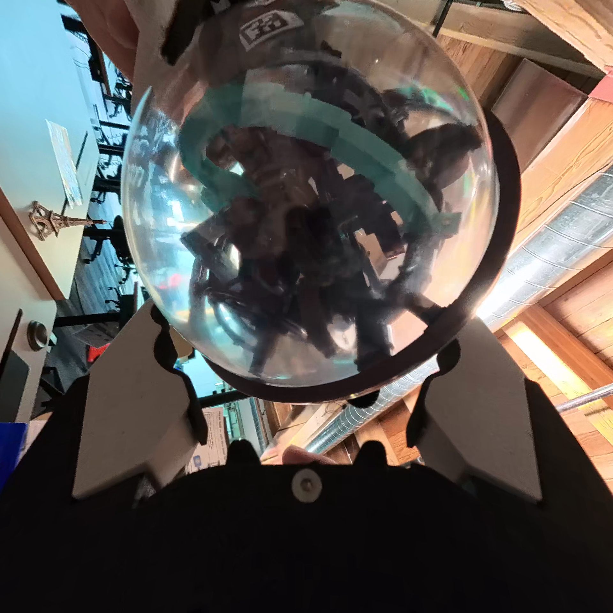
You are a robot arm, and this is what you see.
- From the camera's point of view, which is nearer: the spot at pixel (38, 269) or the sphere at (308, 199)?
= sphere at (308, 199)
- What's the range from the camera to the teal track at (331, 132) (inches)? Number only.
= 2.8
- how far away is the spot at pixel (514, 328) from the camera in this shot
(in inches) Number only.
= 67.1
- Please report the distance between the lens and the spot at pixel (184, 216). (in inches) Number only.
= 3.1
